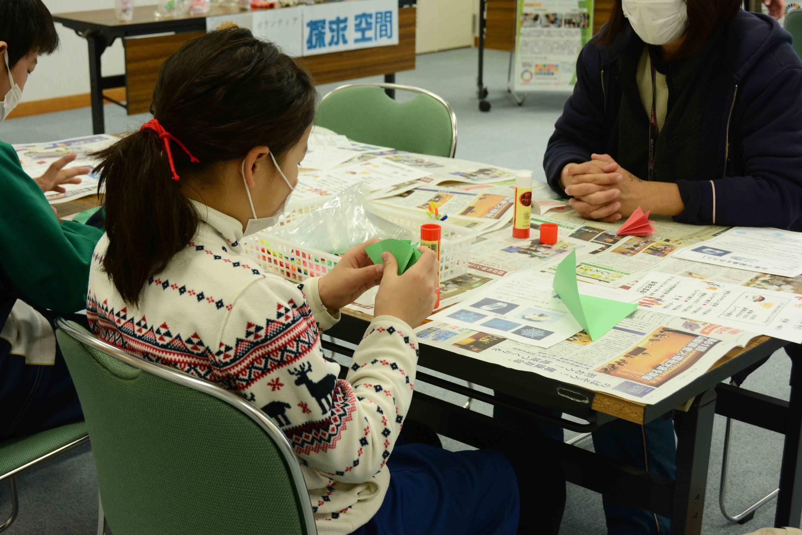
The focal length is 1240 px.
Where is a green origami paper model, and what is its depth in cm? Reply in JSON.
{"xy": [588, 304], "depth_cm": 162.4}
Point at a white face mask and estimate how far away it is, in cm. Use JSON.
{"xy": [273, 218], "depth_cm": 146.4}
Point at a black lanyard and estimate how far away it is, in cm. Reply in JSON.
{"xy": [652, 127], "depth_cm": 210.2}
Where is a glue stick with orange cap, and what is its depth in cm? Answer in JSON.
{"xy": [434, 246], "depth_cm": 166.0}
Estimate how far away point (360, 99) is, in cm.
273.9
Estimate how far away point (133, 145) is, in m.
1.352
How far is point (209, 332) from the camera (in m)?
1.307
